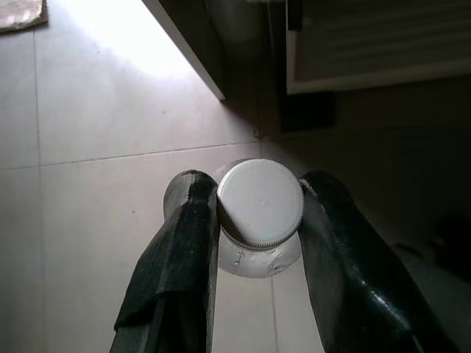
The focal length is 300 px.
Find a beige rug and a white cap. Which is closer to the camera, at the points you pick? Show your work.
Beige rug: pixel (18, 14), depth ≈ 80.9 cm
White cap: pixel (260, 196), depth ≈ 9.1 cm
Depths: 9.1 < 80.9
Answer: white cap
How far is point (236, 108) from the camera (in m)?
0.698
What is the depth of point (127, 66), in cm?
75.7
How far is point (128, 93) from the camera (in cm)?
75.5
